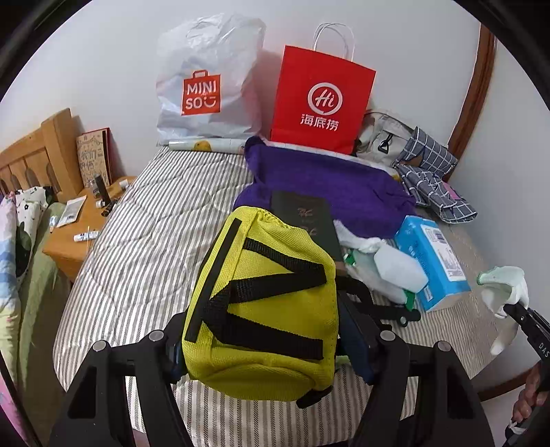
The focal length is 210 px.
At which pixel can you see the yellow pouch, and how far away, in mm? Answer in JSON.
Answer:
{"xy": [261, 310], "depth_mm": 88}

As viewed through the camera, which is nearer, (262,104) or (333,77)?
(333,77)

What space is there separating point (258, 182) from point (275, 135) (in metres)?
0.235

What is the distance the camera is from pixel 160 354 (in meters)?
0.065

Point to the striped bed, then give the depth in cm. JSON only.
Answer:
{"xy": [155, 219], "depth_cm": 29.4}

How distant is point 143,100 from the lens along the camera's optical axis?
459 mm

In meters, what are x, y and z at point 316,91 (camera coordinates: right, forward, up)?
(0.104, 0.401, 0.345)

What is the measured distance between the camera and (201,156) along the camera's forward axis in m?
0.432

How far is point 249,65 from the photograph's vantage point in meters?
0.329

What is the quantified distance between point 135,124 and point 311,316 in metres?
0.748

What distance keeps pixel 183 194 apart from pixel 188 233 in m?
0.097

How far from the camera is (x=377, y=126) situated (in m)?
0.471

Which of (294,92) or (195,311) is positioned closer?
(195,311)

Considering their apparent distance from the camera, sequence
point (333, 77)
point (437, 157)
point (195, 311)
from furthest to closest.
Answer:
point (437, 157) > point (333, 77) > point (195, 311)

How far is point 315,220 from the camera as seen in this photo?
9.69 inches

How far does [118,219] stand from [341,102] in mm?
534

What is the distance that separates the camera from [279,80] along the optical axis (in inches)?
15.22

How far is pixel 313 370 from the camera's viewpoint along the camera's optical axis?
0.077 metres

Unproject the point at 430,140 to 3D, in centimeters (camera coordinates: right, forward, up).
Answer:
(45.9, 43.3, 28.3)
